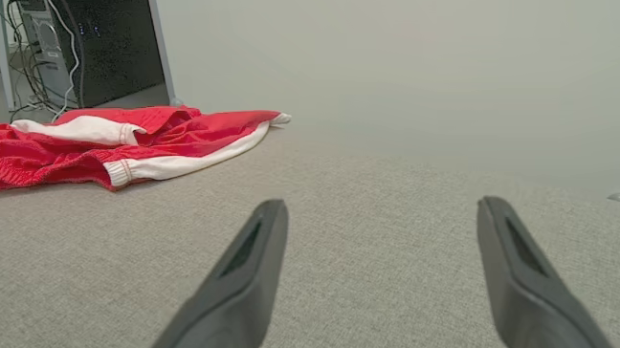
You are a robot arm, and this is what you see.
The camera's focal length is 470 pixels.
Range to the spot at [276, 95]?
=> 101 cm, roughly.
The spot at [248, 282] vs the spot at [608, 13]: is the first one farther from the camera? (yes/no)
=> no
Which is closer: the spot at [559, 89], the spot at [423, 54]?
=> Looks like the spot at [559, 89].
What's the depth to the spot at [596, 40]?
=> Around 61 cm.
